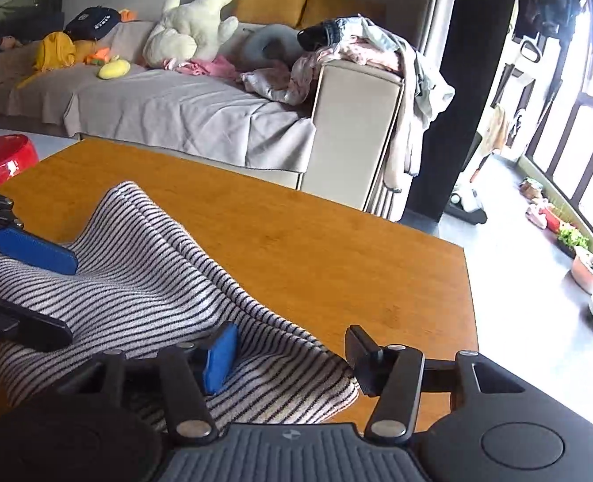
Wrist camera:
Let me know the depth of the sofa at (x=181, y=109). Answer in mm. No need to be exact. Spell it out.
One thousand sixty-four millimetres.
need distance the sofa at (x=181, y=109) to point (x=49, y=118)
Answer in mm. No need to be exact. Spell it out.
Eight hundred ninety-six millimetres.
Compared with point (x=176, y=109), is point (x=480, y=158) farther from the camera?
Yep.
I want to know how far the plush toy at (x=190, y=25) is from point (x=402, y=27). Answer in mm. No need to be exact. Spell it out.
One thousand ninety millimetres.
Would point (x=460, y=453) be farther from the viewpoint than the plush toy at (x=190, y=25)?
Nope.
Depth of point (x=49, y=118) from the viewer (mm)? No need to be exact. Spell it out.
One thousand two hundred fifty-seven millimetres.
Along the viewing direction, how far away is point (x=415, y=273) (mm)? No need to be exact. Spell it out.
Three hundred twenty-two millimetres.
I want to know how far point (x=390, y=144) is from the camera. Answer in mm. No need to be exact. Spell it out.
Nine hundred ninety-five millimetres.
